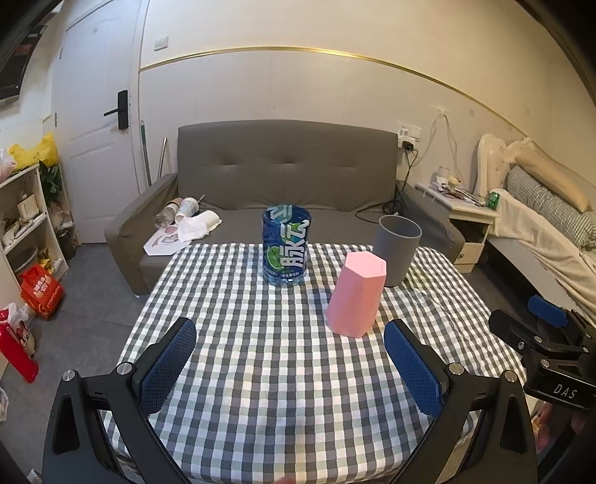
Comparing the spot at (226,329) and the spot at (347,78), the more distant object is the spot at (347,78).
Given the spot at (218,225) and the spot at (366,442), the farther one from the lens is the spot at (218,225).
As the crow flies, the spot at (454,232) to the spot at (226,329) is 89 cm.
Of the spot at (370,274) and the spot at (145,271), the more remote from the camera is the spot at (145,271).
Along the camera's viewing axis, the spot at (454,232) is 73 cm out.
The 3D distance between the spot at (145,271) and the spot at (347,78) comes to 131 cm.
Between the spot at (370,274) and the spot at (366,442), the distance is 18 cm.
